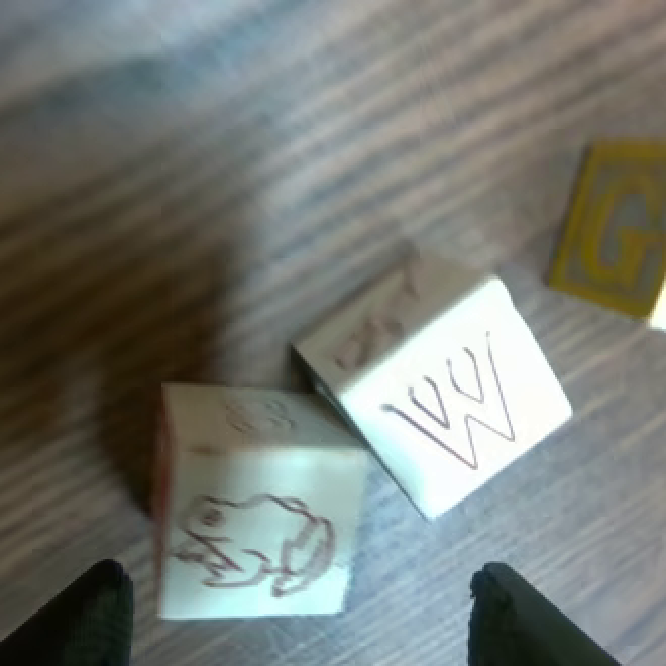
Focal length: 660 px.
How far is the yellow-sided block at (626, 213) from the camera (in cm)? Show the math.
Actual size ~ 2.8 cm
Endpoints: (595, 302), (653, 141)
Apparent size = sqrt((653 - 595)**2 + (302 - 141)**2) = 171 px
Distance from the camera = focal length * actual size / apparent size = 660 * 2.8 / 171 = 10.8 cm
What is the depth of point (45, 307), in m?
0.11
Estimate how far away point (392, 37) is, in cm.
11.1
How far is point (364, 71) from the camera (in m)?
0.11
